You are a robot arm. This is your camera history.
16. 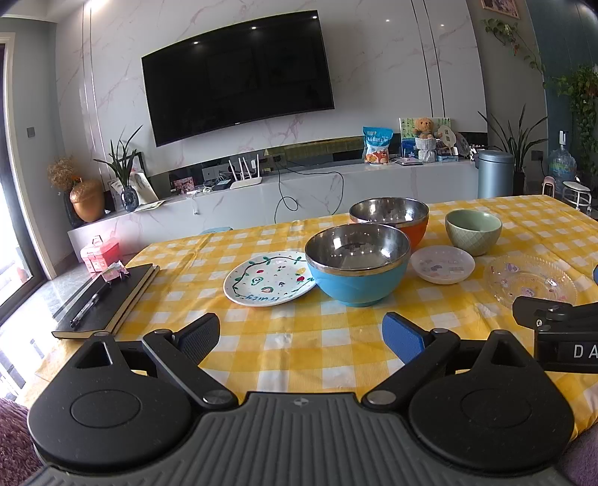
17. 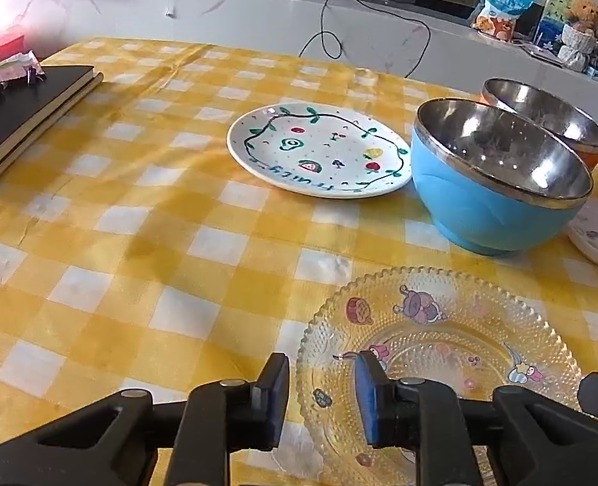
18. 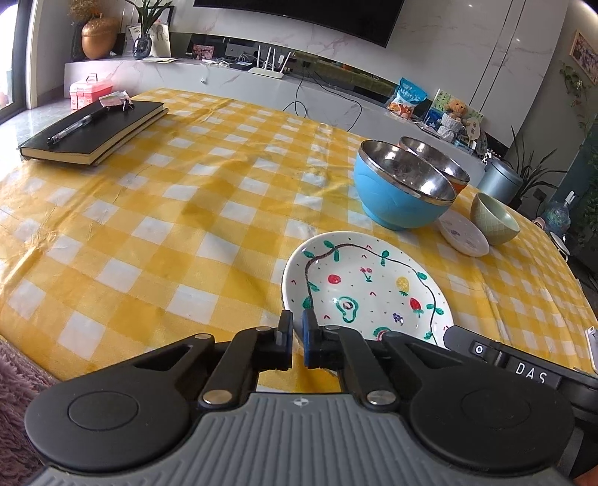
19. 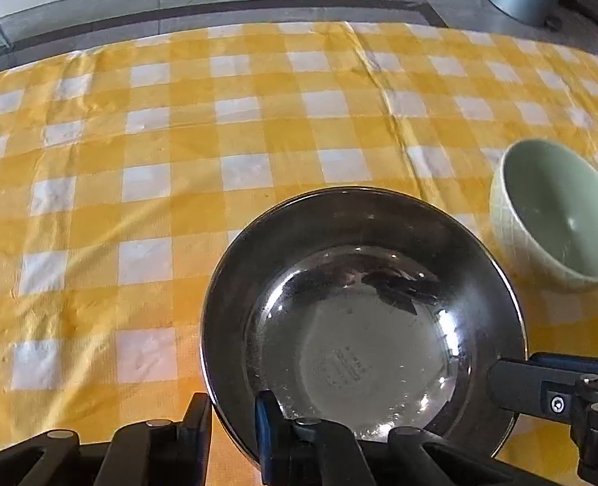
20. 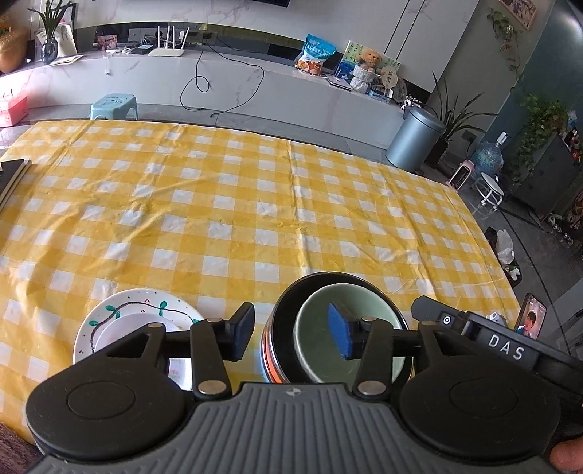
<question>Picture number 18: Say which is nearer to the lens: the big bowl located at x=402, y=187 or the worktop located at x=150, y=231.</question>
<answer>The worktop.</answer>
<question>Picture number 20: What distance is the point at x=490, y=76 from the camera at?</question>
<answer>About 1.40 meters.</answer>
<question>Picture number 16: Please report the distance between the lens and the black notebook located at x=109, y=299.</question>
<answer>About 0.37 meters.</answer>
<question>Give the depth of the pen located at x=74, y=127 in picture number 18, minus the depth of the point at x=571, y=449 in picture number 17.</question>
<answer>0.18 meters.</answer>
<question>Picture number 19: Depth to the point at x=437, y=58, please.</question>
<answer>About 0.36 meters.</answer>
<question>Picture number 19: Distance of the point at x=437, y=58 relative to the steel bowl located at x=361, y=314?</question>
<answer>About 0.28 meters.</answer>
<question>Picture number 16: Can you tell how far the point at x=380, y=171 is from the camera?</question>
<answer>About 1.51 meters.</answer>
